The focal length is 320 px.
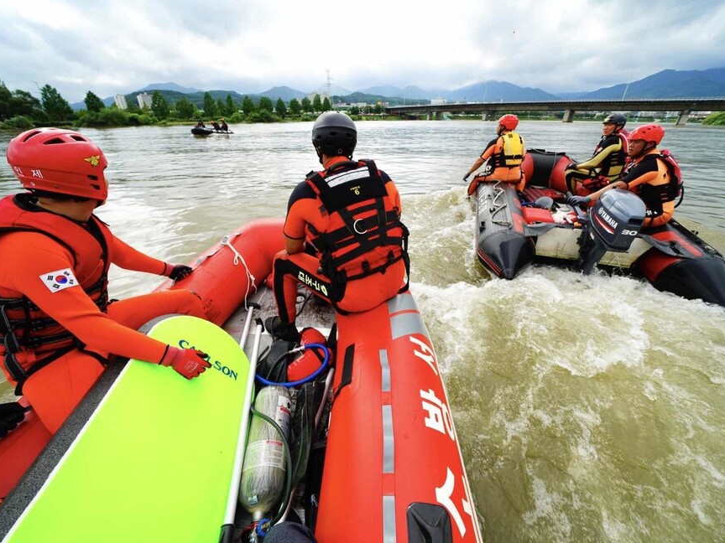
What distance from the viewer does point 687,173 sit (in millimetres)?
10947

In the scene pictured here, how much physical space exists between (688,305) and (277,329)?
13.4ft

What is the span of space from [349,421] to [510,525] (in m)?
1.14

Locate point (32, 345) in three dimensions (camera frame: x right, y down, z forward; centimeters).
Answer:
(-157, 35, 150)

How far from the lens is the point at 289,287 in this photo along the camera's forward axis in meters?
2.70

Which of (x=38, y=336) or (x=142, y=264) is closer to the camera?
(x=38, y=336)

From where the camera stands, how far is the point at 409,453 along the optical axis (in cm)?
140

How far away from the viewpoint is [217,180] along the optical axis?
9.63 meters

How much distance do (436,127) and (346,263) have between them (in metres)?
41.0

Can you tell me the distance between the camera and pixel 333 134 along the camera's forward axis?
2152 mm

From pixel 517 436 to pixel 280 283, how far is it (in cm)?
210

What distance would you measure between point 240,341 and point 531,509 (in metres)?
2.33

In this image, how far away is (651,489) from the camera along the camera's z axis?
1.90m

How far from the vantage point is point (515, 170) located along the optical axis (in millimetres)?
5543

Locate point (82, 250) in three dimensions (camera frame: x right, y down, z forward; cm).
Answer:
(-139, -11, 157)

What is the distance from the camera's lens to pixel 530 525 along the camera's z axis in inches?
70.2

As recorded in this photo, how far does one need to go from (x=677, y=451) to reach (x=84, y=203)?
3.78 metres

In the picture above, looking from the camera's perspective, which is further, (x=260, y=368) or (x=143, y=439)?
(x=260, y=368)

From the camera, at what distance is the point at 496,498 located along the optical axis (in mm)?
1908

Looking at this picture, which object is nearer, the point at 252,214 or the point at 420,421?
the point at 420,421

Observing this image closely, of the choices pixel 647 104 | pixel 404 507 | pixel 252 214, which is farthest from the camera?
pixel 647 104

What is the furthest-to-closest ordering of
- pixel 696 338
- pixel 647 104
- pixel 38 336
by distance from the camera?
pixel 647 104 > pixel 696 338 > pixel 38 336

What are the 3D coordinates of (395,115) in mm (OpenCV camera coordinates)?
(7768, -37238, 75386)
